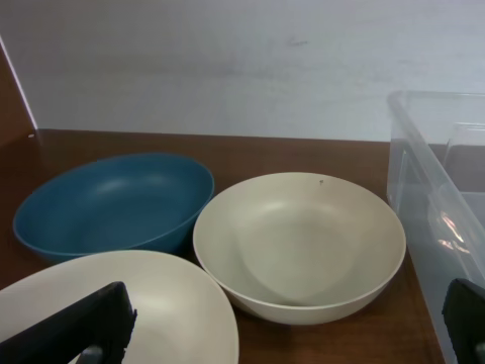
Q1. So how far away from us is the white bowl located at x=298, y=237 in this picture? Use centimeters.
A1. 37.2 cm

Q2. What is the depth gap between the gripper fingertips and the blue plate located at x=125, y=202, along the approach direction only? Use centimeters.
A2. 30.0 cm

Q3. lateral offset of the white bowl located at x=298, y=237 from the gripper fingers? Use centimeters.
A3. 0.7 cm right

Q4. Looking at the image, is the blue plate situated on the gripper's left or right?
A4. Left

